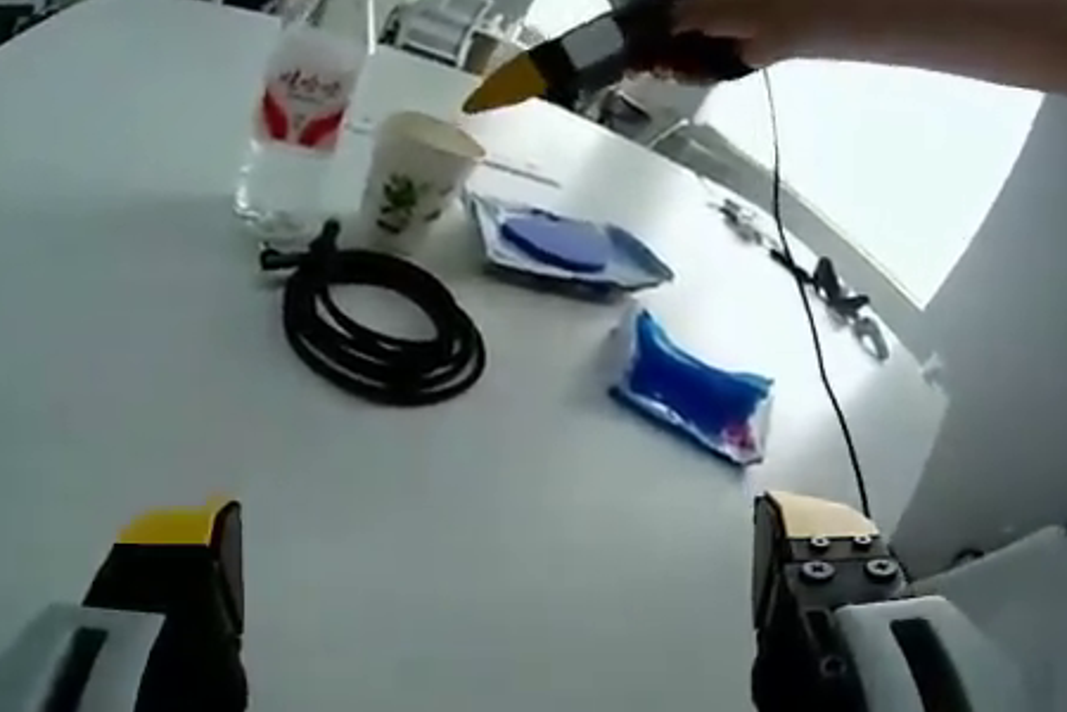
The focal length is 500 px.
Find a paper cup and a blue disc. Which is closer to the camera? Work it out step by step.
Paper cup: at (425, 157), depth ~ 29.1 cm
Blue disc: at (579, 248), depth ~ 44.8 cm
Comparison: 29.1 < 44.8
Closer to the camera: paper cup
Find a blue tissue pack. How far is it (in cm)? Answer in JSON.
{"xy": [700, 402], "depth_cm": 32.9}
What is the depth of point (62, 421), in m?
0.136
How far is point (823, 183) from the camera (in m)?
2.089
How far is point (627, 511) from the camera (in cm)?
23.5
